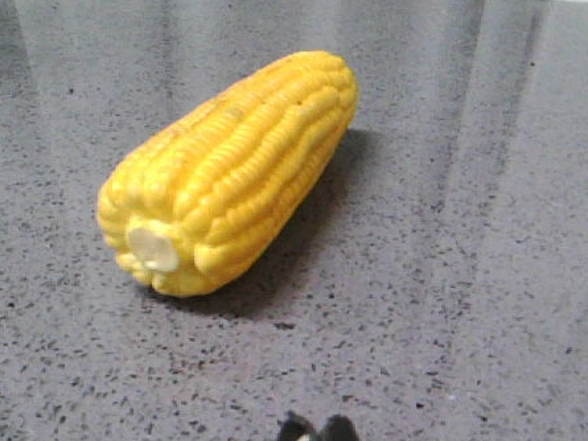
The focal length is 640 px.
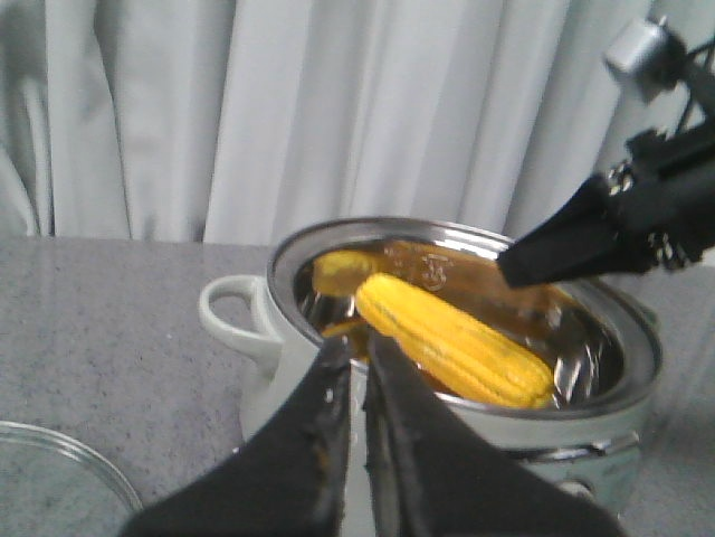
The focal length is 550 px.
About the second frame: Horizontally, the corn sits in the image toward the right.
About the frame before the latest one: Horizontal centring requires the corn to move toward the right.
